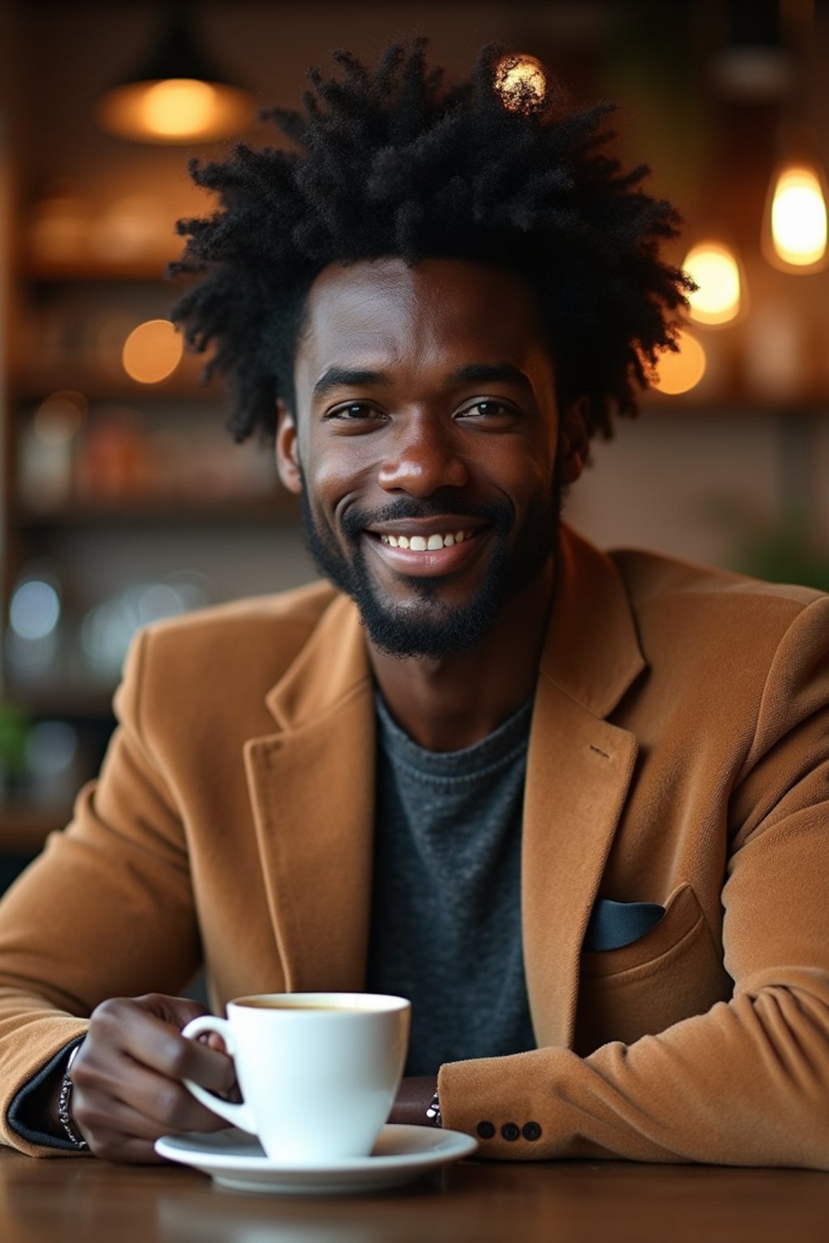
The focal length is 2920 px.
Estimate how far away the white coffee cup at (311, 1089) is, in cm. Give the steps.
Edges: (185, 1080), (400, 1080)
Actual size: about 8.3 cm
Size in pixels = 400 - 185 = 215 px
Depth = focal length * actual size / size in pixels = 2920 * 8.3 / 215 = 112.7 cm
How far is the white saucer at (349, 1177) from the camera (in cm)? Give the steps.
Edges: (163, 1159), (477, 1147)
Actual size: about 12.1 cm
Size in pixels = sqrt((477 - 163)^2 + (1159 - 1147)^2) = 314 px
Depth = focal length * actual size / size in pixels = 2920 * 12.1 / 314 = 112.5 cm
